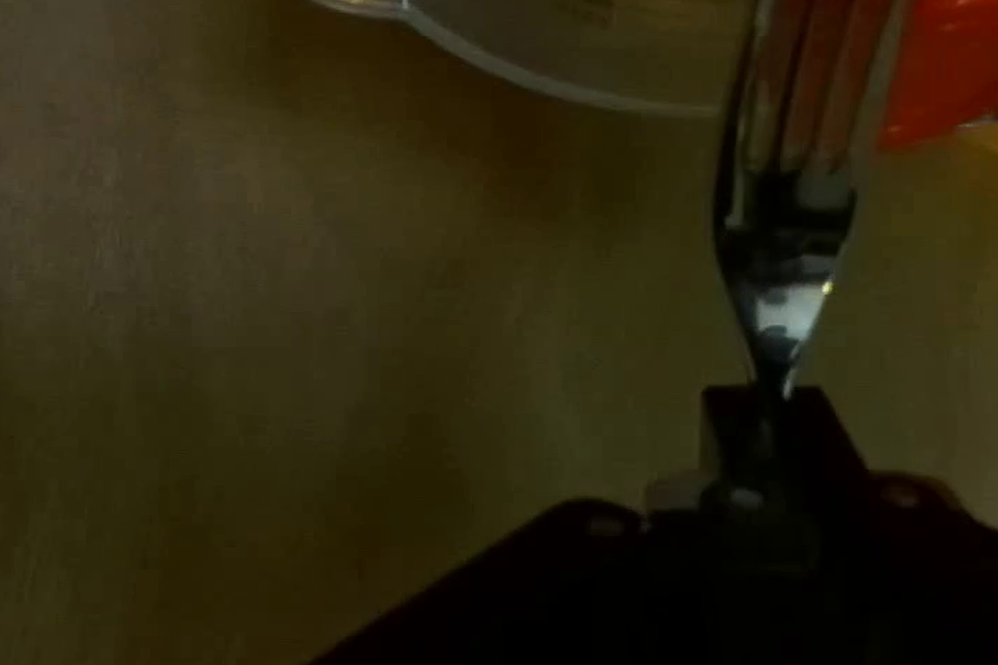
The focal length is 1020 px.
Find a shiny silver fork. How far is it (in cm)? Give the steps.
Pixel: (823, 34)
Edges: (718, 162), (855, 198)
Size in pixels = sqrt((855 - 718)^2 + (198 - 162)^2) = 142 px
Actual size ≈ 2.2 cm
Distance = focal length * actual size / size in pixels = 1020 * 2.2 / 142 = 15.8 cm
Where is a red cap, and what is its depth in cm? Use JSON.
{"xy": [990, 17], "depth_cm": 15.9}
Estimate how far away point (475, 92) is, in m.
0.287
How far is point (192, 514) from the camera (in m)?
0.236
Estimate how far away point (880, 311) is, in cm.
36.9
